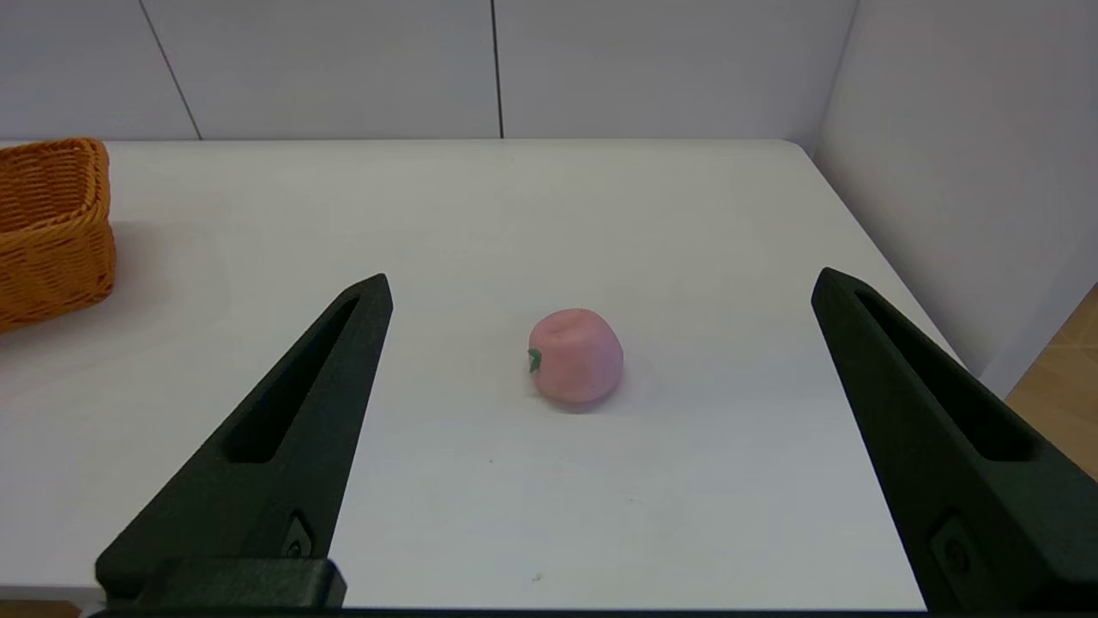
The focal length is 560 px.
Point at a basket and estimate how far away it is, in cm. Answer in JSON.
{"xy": [52, 228], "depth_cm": 40.7}
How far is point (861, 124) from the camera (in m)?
0.571
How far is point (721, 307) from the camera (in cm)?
42.3
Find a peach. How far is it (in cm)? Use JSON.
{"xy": [576, 355], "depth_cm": 32.7}
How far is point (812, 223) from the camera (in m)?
0.515
